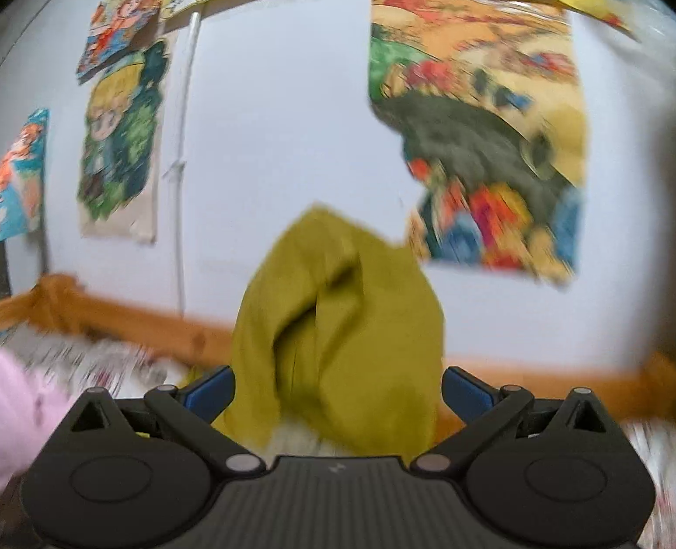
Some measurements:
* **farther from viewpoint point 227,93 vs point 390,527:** point 227,93
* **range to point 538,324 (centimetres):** 36.0
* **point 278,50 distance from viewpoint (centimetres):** 32.4
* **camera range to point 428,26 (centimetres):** 28.4
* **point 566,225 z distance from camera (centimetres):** 31.9
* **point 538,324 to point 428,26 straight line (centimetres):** 39.3
